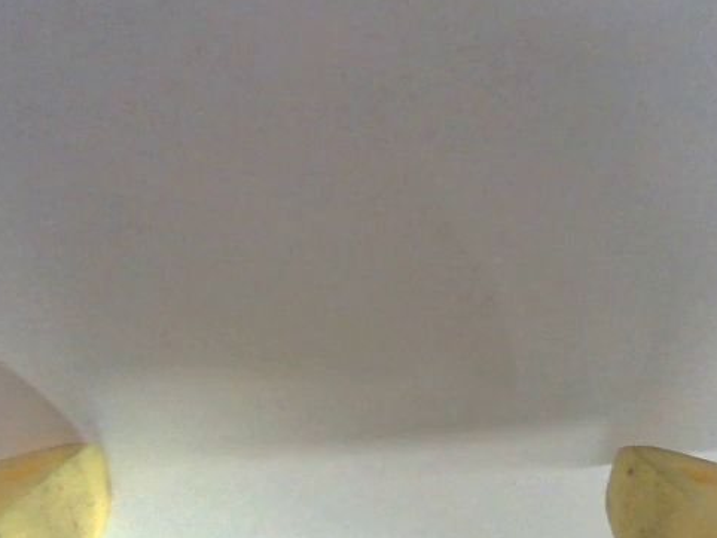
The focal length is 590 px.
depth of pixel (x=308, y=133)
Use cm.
7.8 cm.
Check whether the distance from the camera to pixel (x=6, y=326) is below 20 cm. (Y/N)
Y.
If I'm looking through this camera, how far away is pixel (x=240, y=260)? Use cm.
8.4 cm.
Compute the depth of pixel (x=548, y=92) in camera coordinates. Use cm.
7.8 cm.
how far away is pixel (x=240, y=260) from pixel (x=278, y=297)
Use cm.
0.8 cm.
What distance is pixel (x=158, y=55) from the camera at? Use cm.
7.3 cm.
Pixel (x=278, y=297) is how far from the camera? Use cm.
8.6 cm.
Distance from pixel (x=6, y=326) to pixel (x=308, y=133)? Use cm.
5.3 cm.
